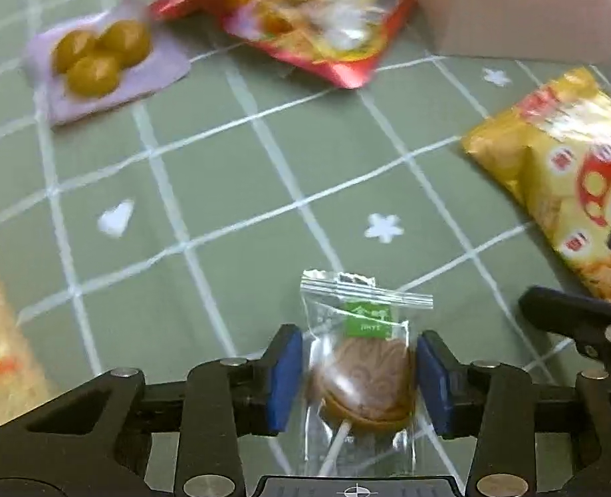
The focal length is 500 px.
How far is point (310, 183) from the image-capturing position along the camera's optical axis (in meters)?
0.199

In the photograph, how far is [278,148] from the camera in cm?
20.7

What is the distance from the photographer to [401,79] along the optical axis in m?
0.226

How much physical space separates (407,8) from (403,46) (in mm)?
26

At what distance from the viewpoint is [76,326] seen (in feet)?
0.557

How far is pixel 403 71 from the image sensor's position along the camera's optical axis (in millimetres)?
228

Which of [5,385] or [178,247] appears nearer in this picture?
[5,385]

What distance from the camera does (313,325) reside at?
0.160 m

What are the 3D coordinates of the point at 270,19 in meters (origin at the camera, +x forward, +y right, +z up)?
(0.220, -0.018, 0.109)

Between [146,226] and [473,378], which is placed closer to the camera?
[473,378]

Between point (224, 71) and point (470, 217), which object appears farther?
point (224, 71)

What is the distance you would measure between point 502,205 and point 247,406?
143 millimetres

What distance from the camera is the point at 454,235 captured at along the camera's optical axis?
7.42 inches

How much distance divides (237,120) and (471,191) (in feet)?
0.347

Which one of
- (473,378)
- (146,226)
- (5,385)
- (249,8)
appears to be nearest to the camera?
(473,378)

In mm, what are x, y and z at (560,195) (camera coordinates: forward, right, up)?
(177, 100, 20)

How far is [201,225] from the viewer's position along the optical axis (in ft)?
0.624

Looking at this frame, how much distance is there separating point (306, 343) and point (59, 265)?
0.342ft

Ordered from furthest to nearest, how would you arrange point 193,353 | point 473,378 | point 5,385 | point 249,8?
1. point 249,8
2. point 193,353
3. point 5,385
4. point 473,378

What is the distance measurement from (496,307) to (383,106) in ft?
0.338

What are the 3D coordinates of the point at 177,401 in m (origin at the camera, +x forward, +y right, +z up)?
(0.091, -0.025, -0.030)

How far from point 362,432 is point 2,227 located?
16.7 centimetres

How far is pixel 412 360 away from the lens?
0.147 metres
